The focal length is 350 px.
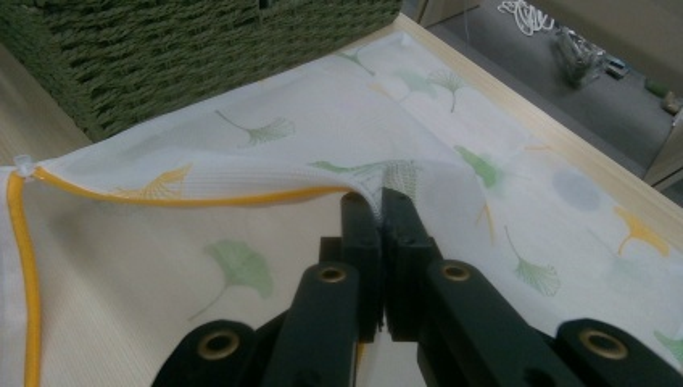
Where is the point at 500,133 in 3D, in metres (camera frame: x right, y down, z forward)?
(0.163, -0.062, 0.358)

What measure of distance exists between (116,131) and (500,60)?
1.94 meters

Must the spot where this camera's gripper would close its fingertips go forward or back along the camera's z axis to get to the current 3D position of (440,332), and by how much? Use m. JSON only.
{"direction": "back", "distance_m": 0.047}

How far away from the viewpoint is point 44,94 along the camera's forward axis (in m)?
0.28

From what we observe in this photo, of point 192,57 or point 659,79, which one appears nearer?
point 192,57

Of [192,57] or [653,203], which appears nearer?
[192,57]

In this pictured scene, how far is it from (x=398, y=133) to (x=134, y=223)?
230 millimetres

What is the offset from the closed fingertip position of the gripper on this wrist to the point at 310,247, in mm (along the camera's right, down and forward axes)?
(-31, 32, 137)

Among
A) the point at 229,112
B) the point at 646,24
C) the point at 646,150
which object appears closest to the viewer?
the point at 229,112

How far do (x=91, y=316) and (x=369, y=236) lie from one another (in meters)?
0.20

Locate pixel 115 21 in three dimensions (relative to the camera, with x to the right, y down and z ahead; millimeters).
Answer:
(-133, -101, 205)

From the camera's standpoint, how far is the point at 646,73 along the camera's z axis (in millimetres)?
1240

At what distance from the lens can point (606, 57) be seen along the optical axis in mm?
1771

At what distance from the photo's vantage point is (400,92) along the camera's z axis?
14.49 inches

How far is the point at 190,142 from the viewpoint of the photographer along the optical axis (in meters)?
0.27

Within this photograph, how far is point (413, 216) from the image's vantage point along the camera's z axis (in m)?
0.09

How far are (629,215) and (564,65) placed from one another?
1.94 metres

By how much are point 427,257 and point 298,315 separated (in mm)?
32

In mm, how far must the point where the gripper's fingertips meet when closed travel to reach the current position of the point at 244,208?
168

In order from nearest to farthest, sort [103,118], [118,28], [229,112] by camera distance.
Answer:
[118,28] < [103,118] < [229,112]

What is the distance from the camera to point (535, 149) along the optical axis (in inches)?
13.94

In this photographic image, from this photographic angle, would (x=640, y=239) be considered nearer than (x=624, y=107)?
Yes

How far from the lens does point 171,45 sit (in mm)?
242

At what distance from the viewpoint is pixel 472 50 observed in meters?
1.79

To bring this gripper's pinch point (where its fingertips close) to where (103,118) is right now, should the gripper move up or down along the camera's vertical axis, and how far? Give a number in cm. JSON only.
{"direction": "up", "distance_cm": 5.8}

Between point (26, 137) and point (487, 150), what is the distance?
38.6cm

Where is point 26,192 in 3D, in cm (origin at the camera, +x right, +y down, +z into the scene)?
(-21.3, 0.0, 23.5)
